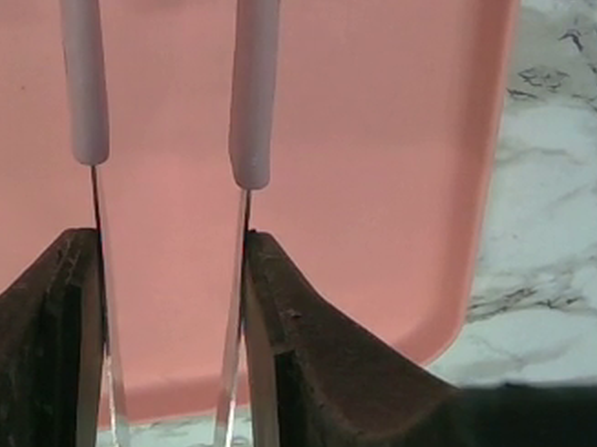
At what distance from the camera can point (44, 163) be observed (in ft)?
0.67

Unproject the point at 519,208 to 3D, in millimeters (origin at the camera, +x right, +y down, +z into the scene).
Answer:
(68, -5, 258)

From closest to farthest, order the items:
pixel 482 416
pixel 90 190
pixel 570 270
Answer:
1. pixel 482 416
2. pixel 90 190
3. pixel 570 270

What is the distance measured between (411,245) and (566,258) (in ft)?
0.20

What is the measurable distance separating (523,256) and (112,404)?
0.15 metres

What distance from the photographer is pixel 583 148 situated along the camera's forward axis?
0.795 ft

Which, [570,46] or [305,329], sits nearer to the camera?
[305,329]

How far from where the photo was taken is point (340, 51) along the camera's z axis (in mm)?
194

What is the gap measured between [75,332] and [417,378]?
0.05 m

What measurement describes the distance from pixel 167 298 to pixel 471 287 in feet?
0.35

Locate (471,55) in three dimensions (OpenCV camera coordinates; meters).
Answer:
(0.043, -0.042, 0.200)

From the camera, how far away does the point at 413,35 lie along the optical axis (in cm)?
19.5

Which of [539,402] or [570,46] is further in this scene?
[570,46]

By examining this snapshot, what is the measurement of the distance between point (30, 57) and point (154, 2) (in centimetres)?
3.3

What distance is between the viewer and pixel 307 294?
0.11 metres

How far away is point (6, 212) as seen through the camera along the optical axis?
0.697 feet

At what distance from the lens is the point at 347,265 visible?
10.06 inches

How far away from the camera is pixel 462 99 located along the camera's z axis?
21.2 cm

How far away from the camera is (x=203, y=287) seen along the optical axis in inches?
9.90

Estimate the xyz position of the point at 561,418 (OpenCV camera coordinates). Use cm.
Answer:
(1.1, 0.8, 3.5)

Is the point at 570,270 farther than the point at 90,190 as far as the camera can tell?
Yes

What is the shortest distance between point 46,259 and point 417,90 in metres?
0.12

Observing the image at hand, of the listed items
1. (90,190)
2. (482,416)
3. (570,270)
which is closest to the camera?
(482,416)
